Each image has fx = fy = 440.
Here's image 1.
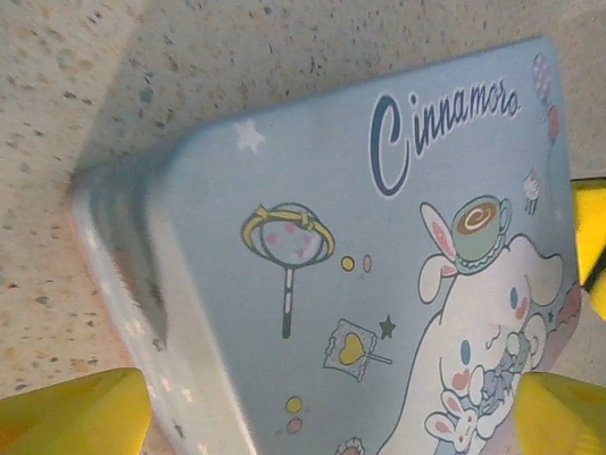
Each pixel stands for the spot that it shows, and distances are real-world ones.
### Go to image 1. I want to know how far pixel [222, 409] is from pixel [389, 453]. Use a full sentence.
The real-world distance between pixel [222, 409] and pixel [389, 453] is approximately 4.8 centimeters.

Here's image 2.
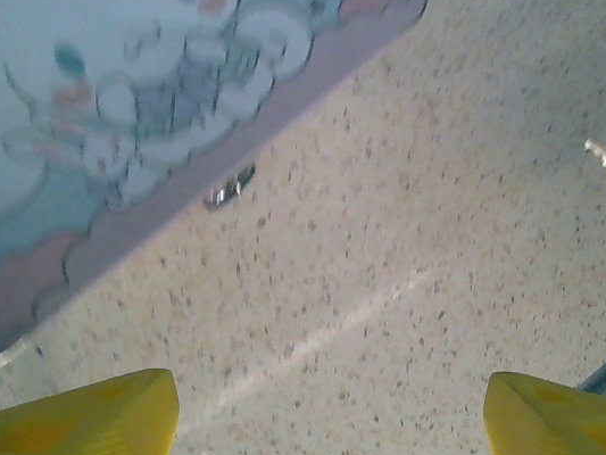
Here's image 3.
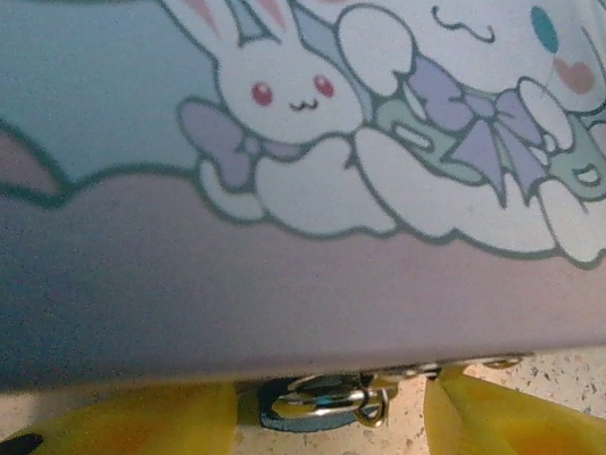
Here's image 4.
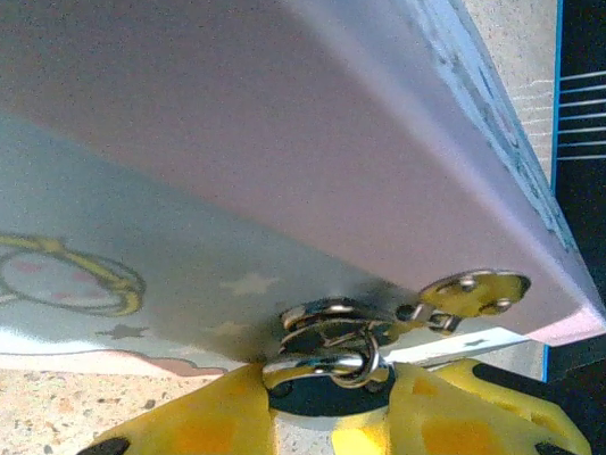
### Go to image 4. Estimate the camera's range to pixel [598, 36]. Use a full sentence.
Pixel [598, 36] sits 56.7 centimeters from the camera.

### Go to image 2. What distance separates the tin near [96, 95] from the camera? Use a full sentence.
From the lens, the tin near [96, 95] is about 11.3 centimeters away.

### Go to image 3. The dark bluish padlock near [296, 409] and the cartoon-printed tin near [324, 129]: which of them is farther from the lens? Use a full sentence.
Measured from the camera, the farther of the dark bluish padlock near [296, 409] and the cartoon-printed tin near [324, 129] is the dark bluish padlock.

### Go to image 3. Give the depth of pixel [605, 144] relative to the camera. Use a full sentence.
As far as I can tell, pixel [605, 144] is 6.0 centimeters from the camera.

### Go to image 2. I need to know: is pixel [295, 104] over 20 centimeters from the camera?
No

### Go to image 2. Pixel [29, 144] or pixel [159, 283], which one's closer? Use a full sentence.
When pixel [159, 283] and pixel [29, 144] are compared by distance to the camera, the closer is pixel [29, 144].

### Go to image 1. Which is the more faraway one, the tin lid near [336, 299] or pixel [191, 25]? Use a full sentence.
Measured from the camera, the farther of the tin lid near [336, 299] and pixel [191, 25] is pixel [191, 25].

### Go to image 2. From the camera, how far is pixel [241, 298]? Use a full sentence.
The camera sees pixel [241, 298] at a depth of 20.5 centimeters.

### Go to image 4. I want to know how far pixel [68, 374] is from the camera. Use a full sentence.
From where the picture was taken, pixel [68, 374] is about 13.0 centimeters away.

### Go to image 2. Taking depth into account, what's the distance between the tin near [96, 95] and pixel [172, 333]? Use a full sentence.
The distance of the tin near [96, 95] from pixel [172, 333] is about 11.6 centimeters.

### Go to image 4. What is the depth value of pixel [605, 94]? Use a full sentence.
Relative to the camera, pixel [605, 94] sits at a depth of 56.1 centimeters.

